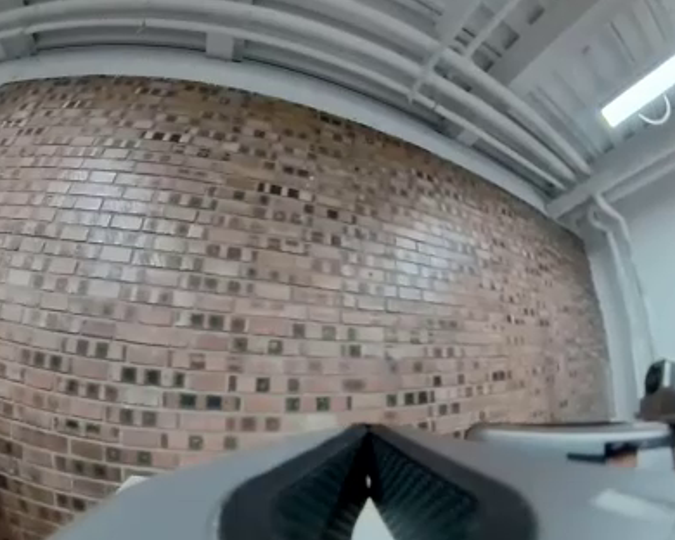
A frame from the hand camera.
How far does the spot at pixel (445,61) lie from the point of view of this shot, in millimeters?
Somewhere near 1060mm.

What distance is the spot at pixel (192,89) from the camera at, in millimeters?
Looks like 1005mm.

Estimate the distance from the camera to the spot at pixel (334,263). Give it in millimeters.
Around 938mm.

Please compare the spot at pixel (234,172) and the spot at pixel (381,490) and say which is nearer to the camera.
The spot at pixel (381,490), by the look of it.

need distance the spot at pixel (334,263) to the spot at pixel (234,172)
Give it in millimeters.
Looks like 513mm.

